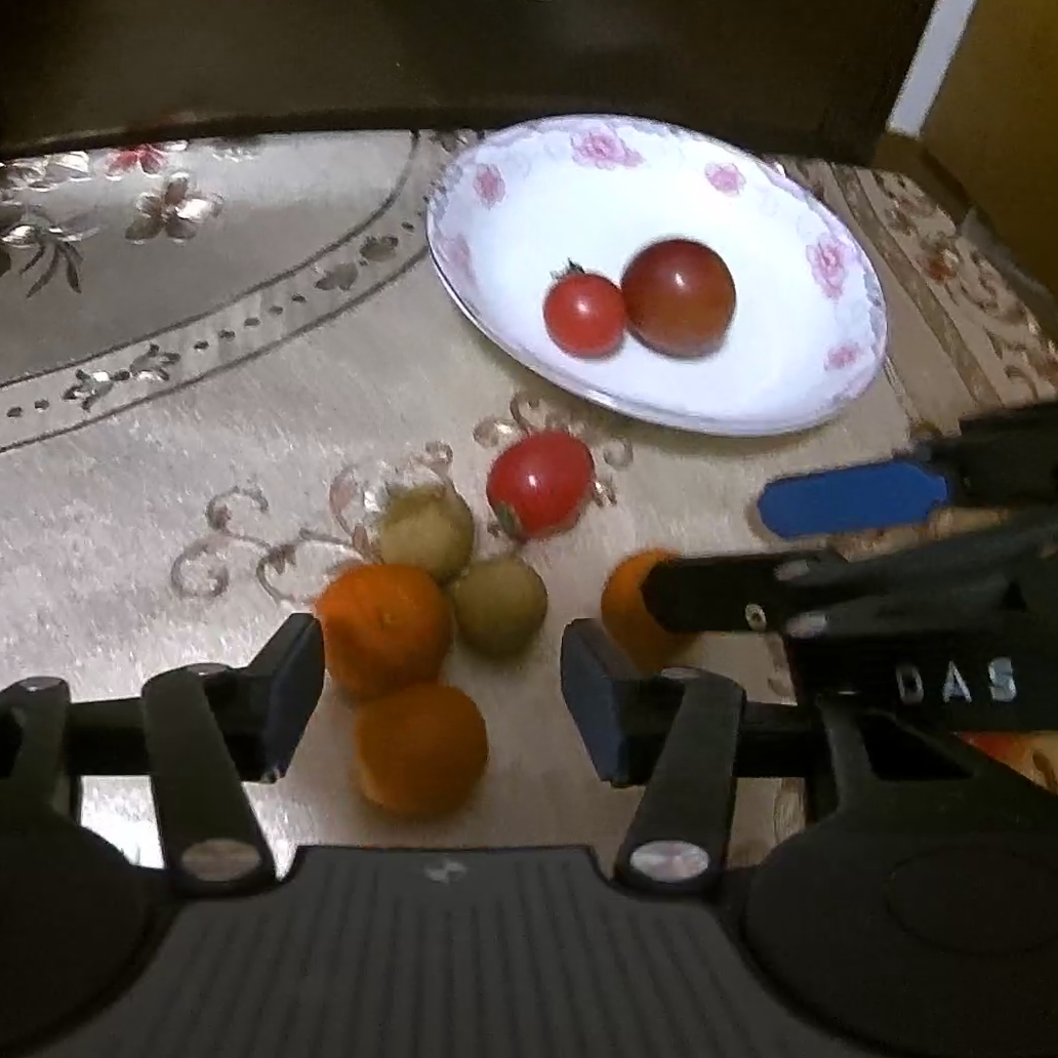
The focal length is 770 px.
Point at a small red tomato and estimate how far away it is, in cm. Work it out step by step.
Pixel: (583, 312)
Edge pixels: (575, 358), (595, 273)
Span in the image = √((595 − 575)² + (358 − 273)²) = 87 px
True span ≈ 3.0 cm
Depth = focal length × true span / span in the image = 770 × 3.0 / 87 = 26.6 cm
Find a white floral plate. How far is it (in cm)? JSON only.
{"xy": [827, 228], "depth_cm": 28.4}
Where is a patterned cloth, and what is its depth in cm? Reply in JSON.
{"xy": [79, 402], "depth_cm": 23.9}
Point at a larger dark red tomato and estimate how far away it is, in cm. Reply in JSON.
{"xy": [679, 296], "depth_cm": 24.1}
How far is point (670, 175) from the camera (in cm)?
31.6
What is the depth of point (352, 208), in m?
0.308
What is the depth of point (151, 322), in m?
0.264
